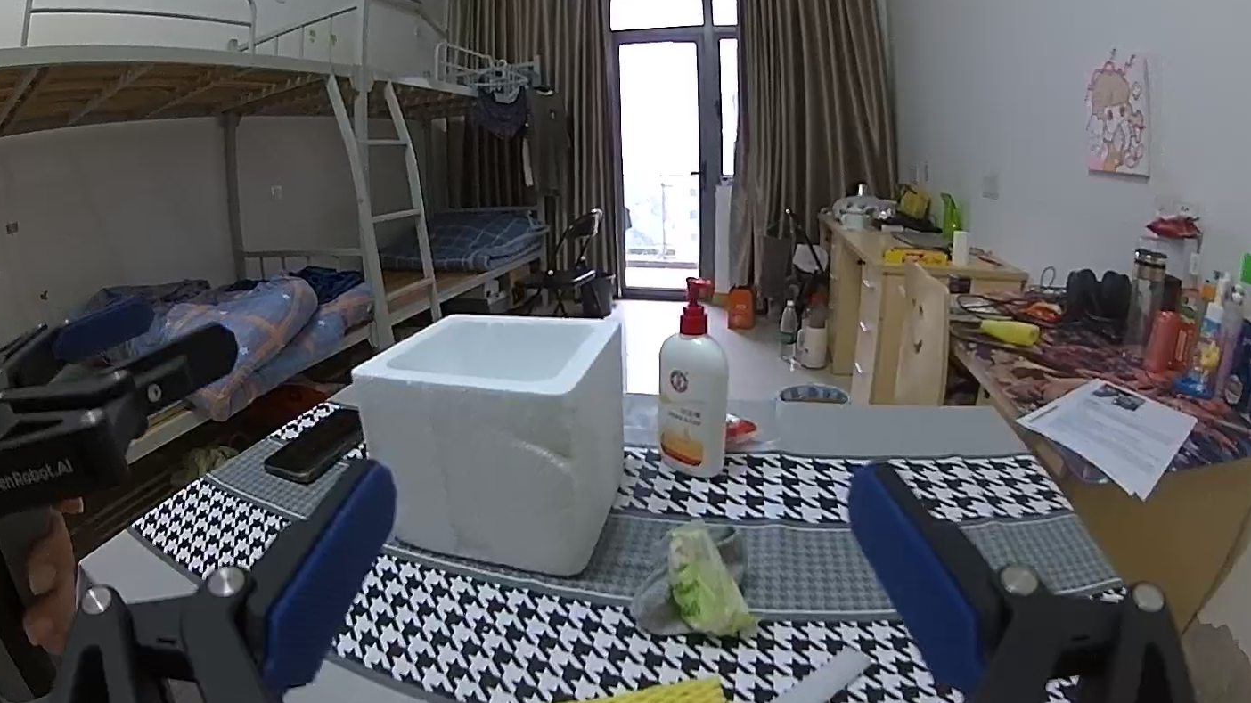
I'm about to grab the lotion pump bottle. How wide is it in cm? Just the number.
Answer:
6.8
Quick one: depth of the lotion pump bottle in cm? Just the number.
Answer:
50.1
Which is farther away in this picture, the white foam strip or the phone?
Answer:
phone
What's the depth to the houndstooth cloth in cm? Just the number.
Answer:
33.1
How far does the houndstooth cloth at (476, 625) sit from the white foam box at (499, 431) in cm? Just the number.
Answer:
14.6
